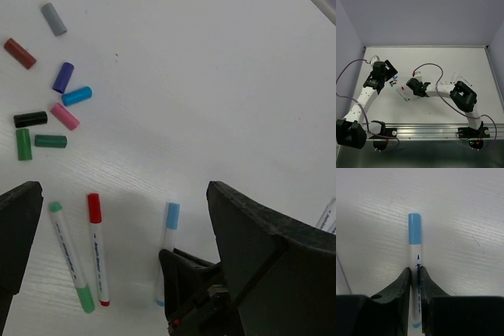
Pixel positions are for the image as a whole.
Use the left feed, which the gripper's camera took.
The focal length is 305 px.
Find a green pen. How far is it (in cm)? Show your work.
Location: (70, 254)
Endpoints: (53, 202), (90, 312)
Apparent size = sqrt((90 - 53)**2 + (312 - 202)**2) = 116 px
Real size ~ 12.5 cm
Distance from the camera = focal length * real size / apparent size = 305 * 12.5 / 116 = 32.9 cm
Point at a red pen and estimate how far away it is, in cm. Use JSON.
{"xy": [96, 250], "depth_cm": 32.6}
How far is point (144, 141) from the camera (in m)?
0.355
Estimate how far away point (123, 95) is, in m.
0.343
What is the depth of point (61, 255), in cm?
31.1
